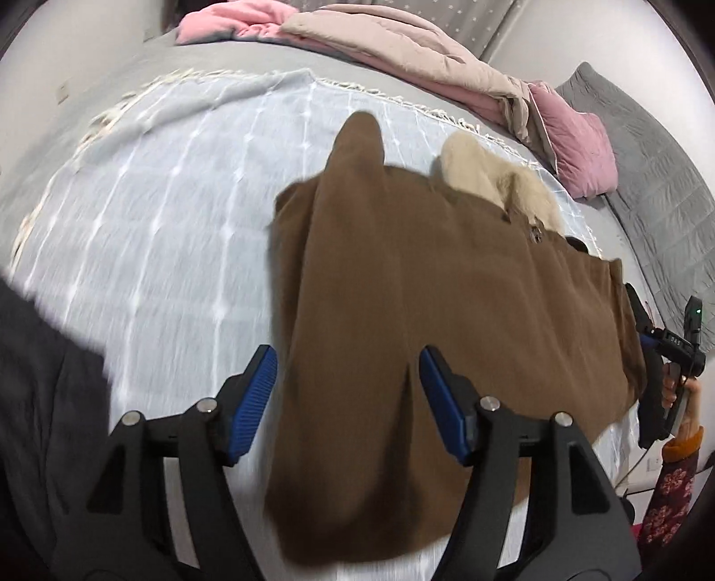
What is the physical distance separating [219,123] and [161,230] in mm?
177

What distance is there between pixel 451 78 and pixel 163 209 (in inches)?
28.28

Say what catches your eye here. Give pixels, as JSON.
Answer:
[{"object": "brown coat", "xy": [425, 291]}]

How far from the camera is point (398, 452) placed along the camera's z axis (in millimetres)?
113

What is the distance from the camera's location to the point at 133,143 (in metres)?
0.22

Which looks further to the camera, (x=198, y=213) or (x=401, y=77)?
(x=401, y=77)

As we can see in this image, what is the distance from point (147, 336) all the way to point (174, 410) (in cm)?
5.8

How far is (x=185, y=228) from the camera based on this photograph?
20.5cm

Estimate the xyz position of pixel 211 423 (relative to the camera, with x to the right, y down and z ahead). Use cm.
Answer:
(-3.9, 3.9, 6.6)

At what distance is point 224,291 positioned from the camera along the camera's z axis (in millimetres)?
193

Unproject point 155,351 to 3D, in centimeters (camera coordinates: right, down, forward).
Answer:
(-13.7, 4.4, 16.0)

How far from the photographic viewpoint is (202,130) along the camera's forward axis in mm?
264

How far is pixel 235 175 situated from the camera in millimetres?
247

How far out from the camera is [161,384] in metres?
0.15

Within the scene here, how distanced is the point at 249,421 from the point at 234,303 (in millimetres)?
127

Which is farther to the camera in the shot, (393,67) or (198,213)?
(393,67)

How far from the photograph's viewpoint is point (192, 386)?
15.8 centimetres
